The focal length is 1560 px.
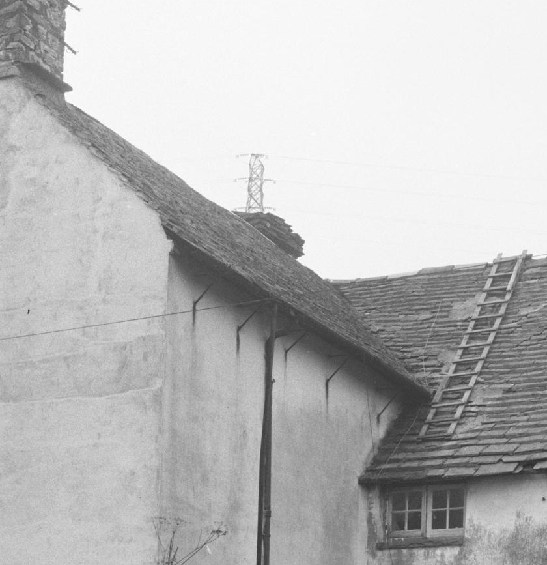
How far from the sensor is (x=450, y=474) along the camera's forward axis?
1977 cm

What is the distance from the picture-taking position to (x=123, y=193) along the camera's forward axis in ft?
60.4

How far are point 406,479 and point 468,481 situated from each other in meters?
0.89

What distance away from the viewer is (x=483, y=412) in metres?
20.9

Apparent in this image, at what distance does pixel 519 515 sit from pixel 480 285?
6.30 meters

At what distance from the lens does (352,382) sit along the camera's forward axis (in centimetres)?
2094

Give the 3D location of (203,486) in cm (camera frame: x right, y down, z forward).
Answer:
(-80, 232, 1775)

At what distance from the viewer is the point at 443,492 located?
2017 cm

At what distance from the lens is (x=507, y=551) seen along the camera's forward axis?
19.1m

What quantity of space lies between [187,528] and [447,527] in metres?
4.17

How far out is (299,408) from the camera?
64.5 ft

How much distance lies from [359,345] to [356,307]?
4.68m

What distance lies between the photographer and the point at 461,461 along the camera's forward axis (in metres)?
19.9

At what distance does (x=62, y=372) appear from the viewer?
18175 mm

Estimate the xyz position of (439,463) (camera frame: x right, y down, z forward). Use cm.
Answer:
(216, 235, 2005)

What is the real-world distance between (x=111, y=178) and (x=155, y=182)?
2.22 meters

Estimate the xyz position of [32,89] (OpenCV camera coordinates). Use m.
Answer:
(-3.00, -2.40, 19.58)

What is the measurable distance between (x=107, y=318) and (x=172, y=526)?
8.46ft
